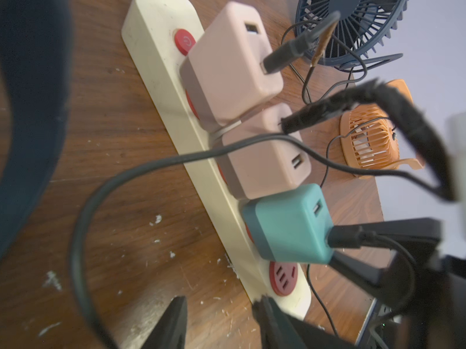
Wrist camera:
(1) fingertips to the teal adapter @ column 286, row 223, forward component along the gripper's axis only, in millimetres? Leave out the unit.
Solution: 40
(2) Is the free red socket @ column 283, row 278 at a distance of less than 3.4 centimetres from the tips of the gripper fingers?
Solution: no
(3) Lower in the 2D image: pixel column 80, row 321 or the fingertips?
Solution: pixel column 80, row 321
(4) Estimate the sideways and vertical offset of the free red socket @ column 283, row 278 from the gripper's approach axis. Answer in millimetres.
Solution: right 50 and down 44
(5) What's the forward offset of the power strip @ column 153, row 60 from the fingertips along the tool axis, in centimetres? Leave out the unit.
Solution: 9.3
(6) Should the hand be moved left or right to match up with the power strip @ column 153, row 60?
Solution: left
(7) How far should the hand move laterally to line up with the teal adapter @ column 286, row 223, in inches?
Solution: right 1.6
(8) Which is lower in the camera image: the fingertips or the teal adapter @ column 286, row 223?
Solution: the fingertips
